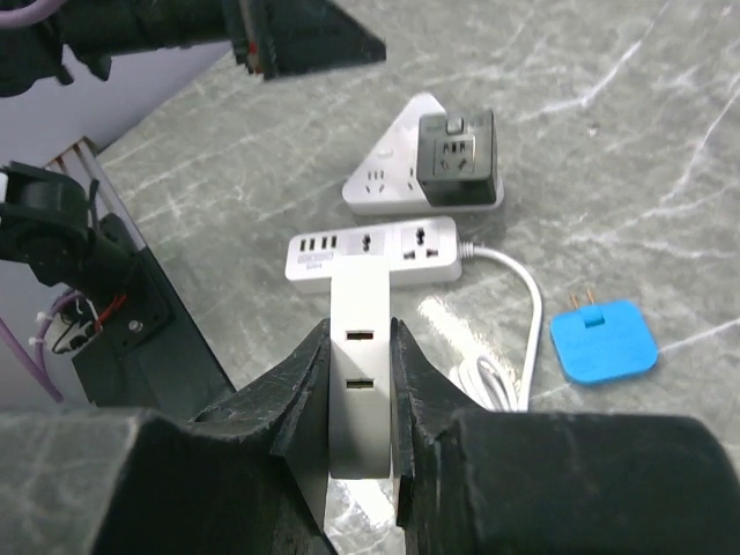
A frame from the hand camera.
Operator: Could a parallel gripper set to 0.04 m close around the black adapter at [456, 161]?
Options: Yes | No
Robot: No
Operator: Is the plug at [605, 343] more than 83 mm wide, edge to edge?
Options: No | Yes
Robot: No
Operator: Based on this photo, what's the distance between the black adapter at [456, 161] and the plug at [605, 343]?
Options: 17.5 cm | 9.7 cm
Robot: 17.5 cm
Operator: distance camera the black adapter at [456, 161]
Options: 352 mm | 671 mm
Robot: 352 mm
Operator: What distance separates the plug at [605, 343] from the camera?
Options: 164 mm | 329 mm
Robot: 329 mm
